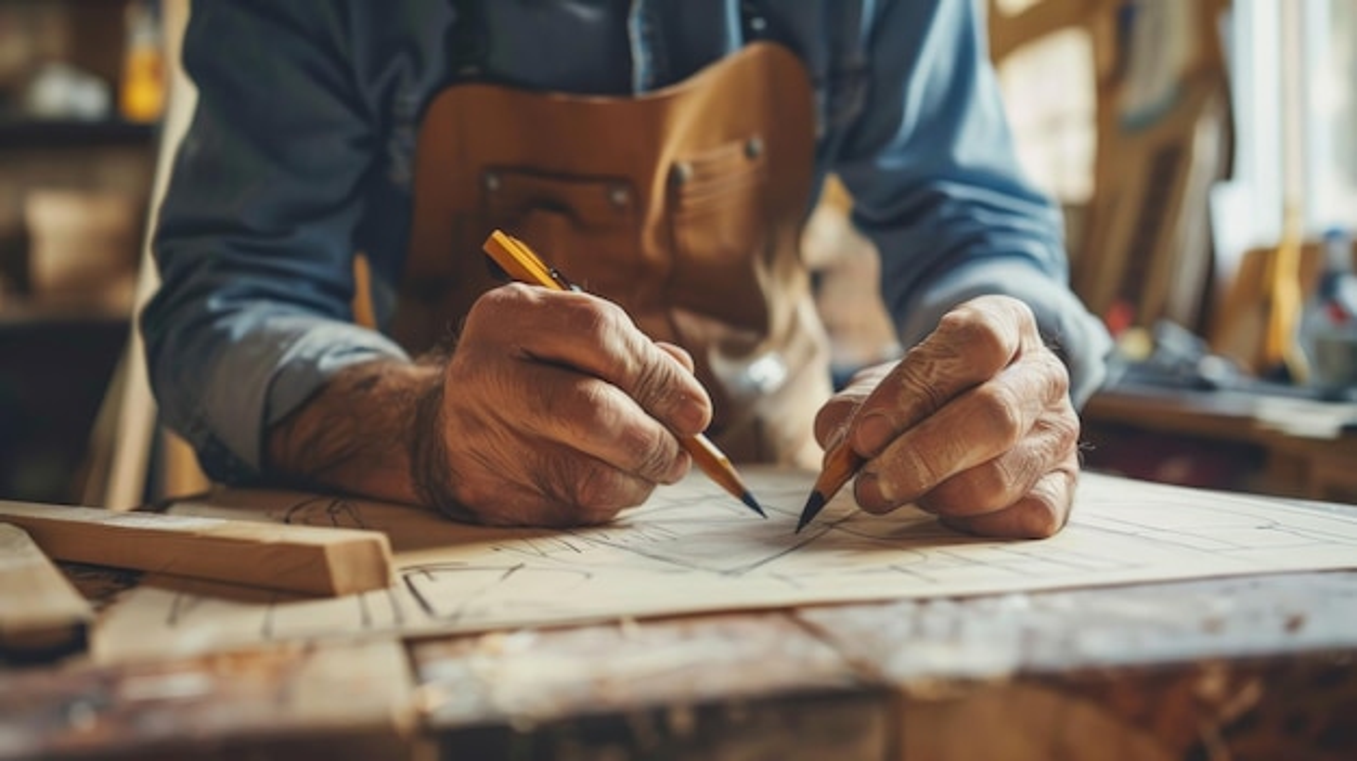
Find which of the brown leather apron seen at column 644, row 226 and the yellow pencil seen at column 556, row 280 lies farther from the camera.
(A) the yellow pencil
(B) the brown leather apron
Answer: (B) the brown leather apron
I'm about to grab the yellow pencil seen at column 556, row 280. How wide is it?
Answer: 0.9 centimeters
